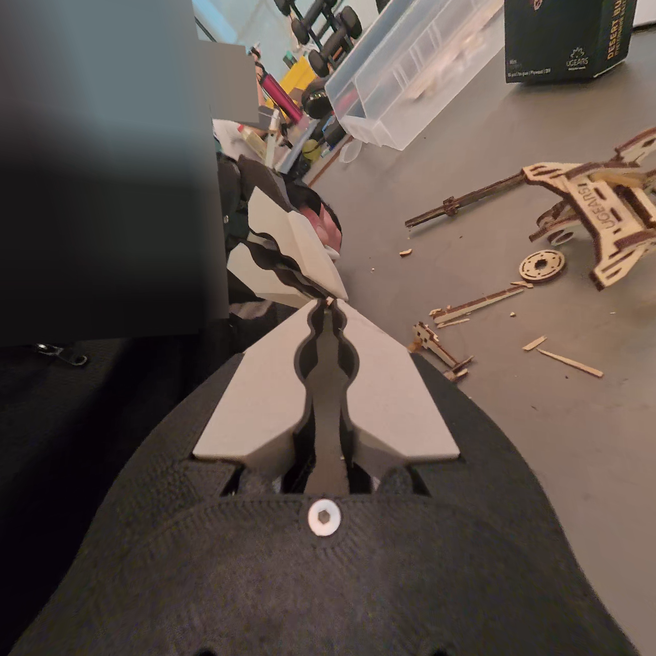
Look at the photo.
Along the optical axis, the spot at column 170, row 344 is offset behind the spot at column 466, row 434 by 195 millimeters.
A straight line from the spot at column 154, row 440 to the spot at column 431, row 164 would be 349 millimeters long.
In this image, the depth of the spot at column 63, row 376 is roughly 181 millimeters.
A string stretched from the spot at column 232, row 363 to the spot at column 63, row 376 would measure 171 millimeters.
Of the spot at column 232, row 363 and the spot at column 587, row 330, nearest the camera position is the spot at column 232, row 363.
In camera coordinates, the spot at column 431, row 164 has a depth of 302 millimeters.
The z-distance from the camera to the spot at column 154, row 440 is 67 millimeters.
